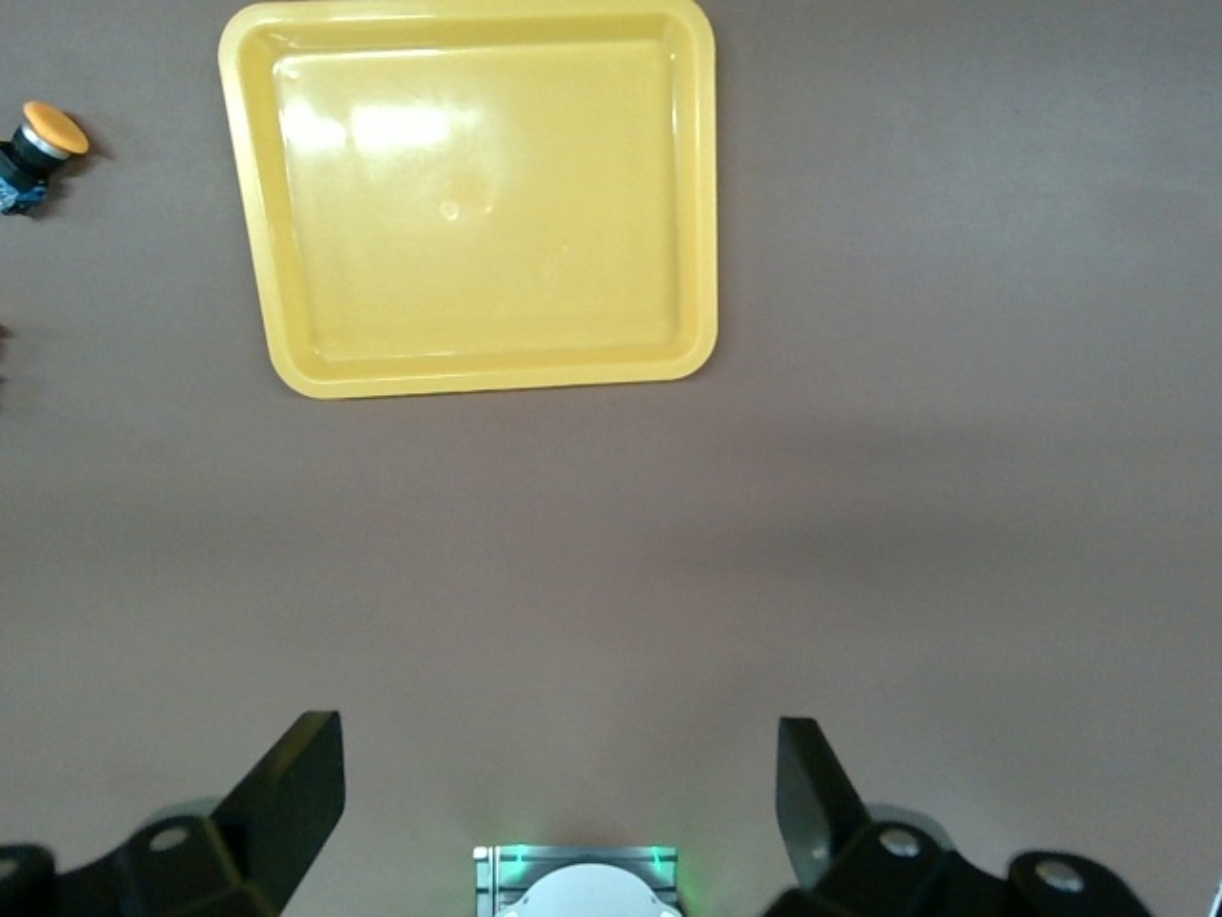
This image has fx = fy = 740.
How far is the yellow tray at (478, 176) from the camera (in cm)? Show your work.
Physical span ~ 34.1 cm
Opposite edges: (243, 200), (715, 193)
Span in the image = sqrt((715 - 243)**2 + (200 - 193)**2) = 472 px
Distance from the camera = focal length * physical span / span in the image = 740 * 34.1 / 472 = 53.5 cm
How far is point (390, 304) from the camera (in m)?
0.571
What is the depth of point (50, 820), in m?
0.681
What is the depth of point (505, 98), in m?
0.534
